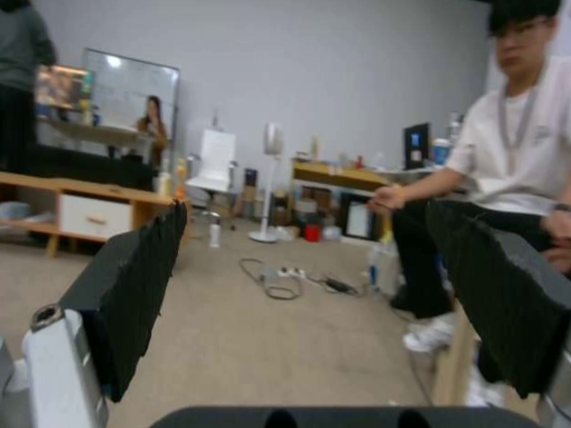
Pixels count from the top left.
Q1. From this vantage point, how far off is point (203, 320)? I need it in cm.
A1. around 151.4 cm

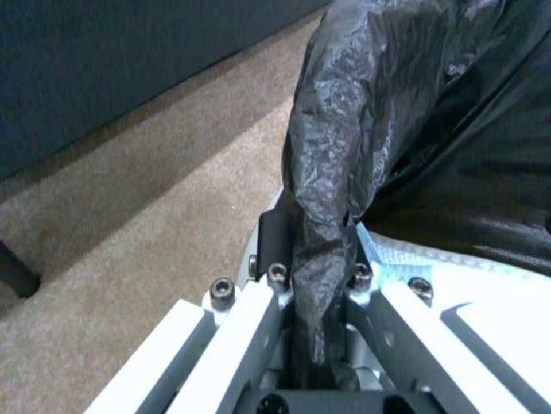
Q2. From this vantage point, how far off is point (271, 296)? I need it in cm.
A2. around 8.8 cm

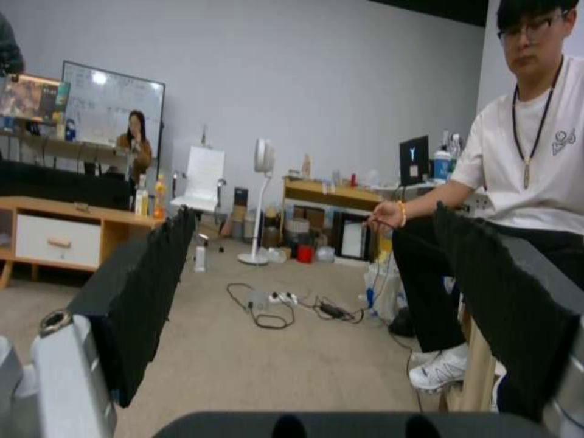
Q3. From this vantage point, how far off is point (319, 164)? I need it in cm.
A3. around 476.9 cm

